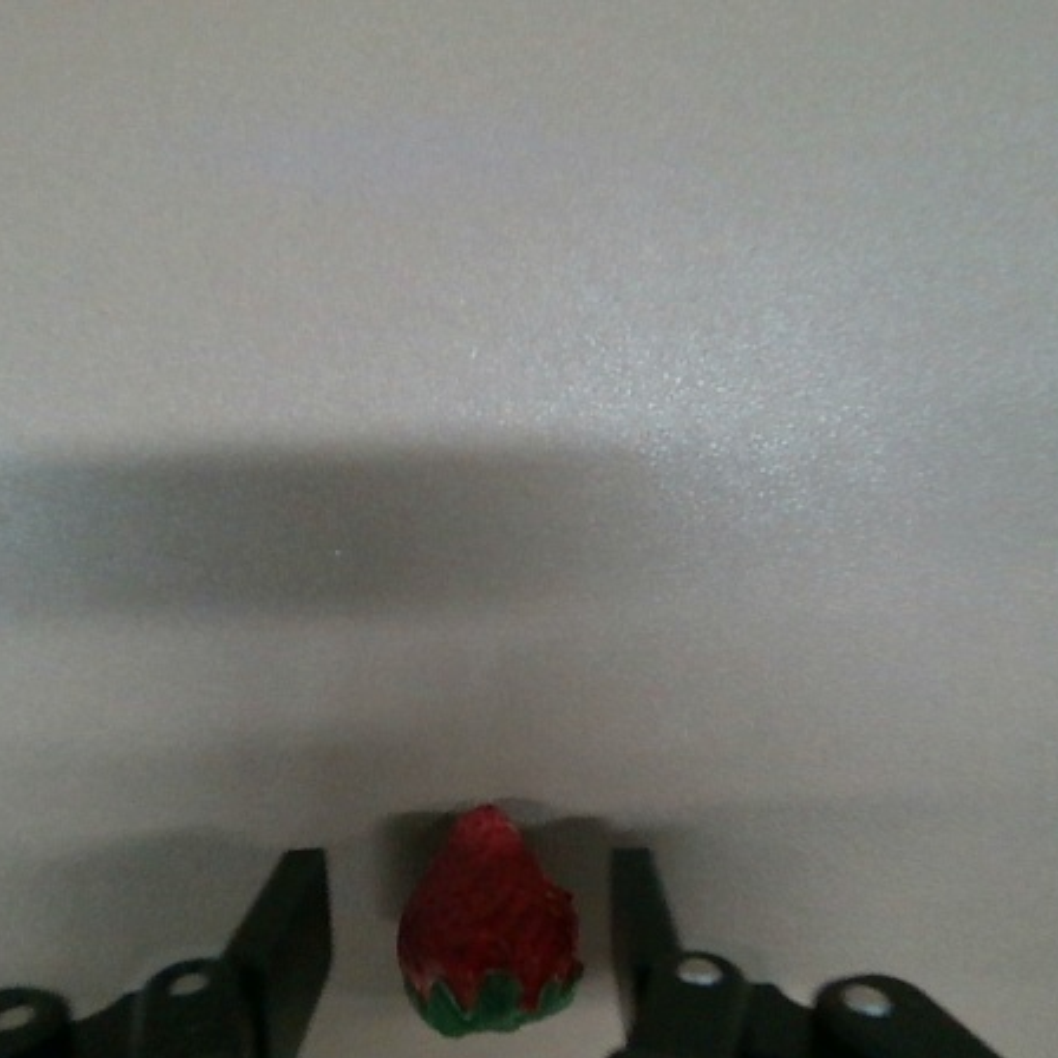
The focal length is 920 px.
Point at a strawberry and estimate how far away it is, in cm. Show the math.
Location: (490, 962)
Opposite edges: (428, 869), (545, 1017)
Apparent size = sqrt((545 - 428)^2 + (1017 - 869)^2) = 189 px
True size ≈ 3.1 cm
Distance from the camera = focal length * true size / apparent size = 920 * 3.1 / 189 = 15.1 cm
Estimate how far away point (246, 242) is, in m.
0.16
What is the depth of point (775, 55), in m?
0.15
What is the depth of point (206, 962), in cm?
12.3
